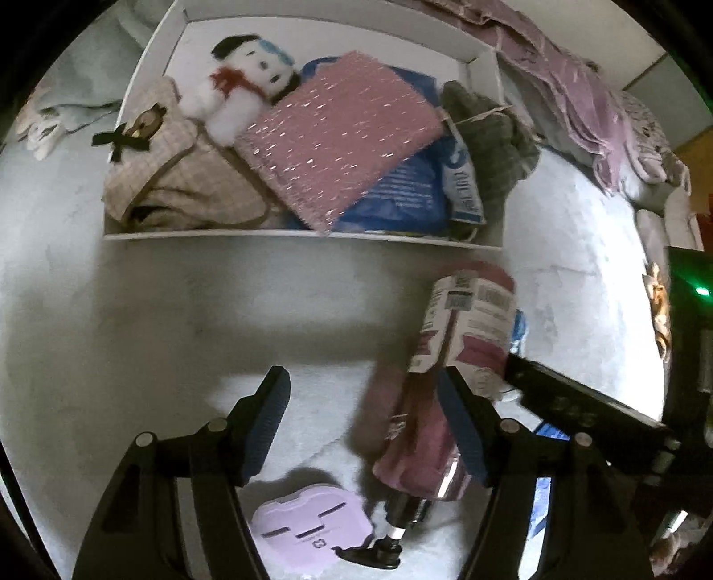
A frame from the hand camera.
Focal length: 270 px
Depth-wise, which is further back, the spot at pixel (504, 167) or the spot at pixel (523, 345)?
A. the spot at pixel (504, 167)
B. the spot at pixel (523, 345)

B. the spot at pixel (523, 345)

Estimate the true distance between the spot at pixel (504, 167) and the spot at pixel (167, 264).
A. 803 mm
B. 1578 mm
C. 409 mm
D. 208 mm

D. 208 mm

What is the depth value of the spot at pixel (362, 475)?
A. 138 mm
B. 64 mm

A. 138 mm

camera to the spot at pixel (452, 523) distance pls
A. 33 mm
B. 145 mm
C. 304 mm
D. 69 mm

B. 145 mm

